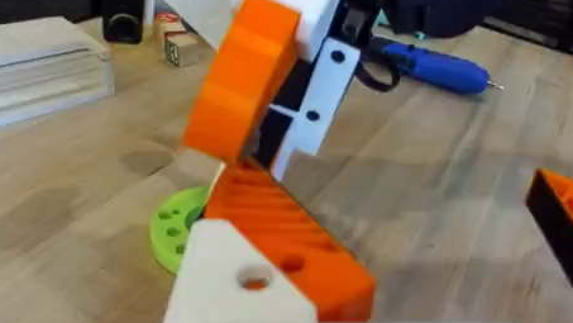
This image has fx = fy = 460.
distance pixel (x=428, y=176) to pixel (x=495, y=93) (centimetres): 27
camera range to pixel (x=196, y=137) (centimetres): 15
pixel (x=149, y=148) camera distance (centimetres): 46
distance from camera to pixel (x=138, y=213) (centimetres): 39
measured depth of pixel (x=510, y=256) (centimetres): 40
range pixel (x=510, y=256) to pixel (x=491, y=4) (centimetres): 23
